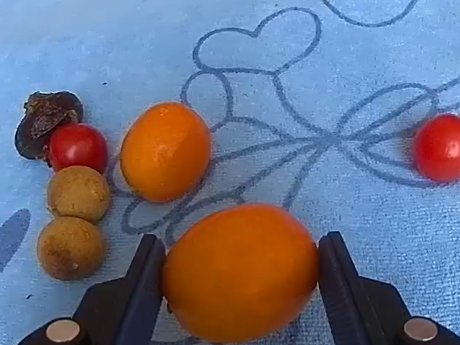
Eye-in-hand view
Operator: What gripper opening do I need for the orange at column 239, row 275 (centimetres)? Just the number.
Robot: 4.1
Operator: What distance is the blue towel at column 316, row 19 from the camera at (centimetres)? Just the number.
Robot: 26.4
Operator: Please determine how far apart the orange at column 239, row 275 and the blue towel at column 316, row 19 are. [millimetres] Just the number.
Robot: 194
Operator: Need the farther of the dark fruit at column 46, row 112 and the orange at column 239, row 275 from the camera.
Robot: dark fruit
